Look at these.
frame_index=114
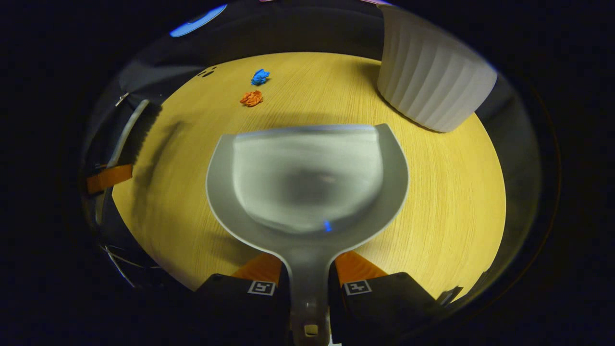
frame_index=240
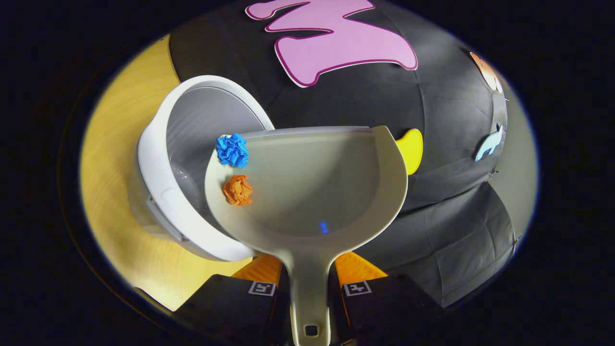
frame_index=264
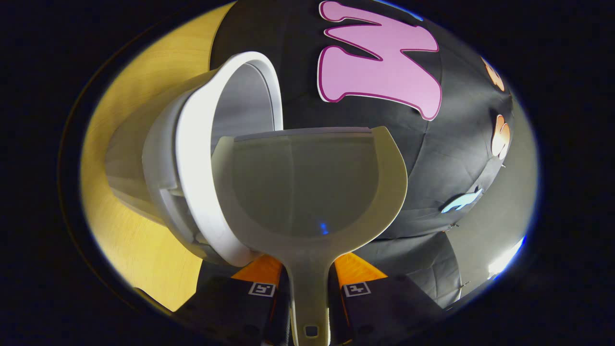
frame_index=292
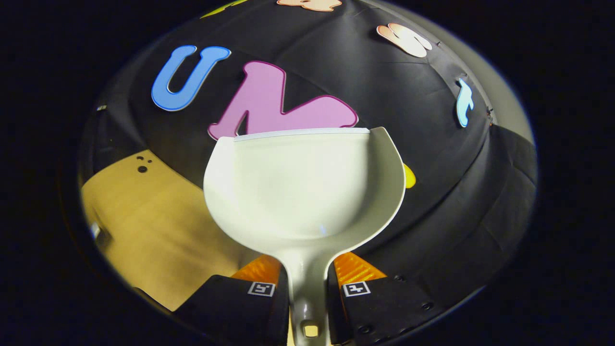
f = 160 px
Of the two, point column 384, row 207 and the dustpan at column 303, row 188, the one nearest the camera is point column 384, row 207.
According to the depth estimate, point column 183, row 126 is 34 cm from the camera.
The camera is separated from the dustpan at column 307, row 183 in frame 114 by 15 cm.
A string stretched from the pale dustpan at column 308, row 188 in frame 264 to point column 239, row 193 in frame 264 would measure 7 cm.
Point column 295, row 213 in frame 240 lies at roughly 14 cm from the camera.
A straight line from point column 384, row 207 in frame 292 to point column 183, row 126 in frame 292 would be 56 cm long.
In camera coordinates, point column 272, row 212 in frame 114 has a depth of 15 cm.
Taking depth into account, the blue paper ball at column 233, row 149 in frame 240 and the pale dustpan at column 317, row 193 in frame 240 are 10 cm apart.
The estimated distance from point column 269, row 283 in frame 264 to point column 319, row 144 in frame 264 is 15 cm.
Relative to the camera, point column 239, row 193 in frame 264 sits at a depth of 15 cm.
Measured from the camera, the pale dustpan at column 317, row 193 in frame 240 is 15 cm away.
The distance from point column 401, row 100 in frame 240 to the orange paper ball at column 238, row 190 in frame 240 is 37 cm.
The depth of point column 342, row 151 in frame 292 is 17 cm.
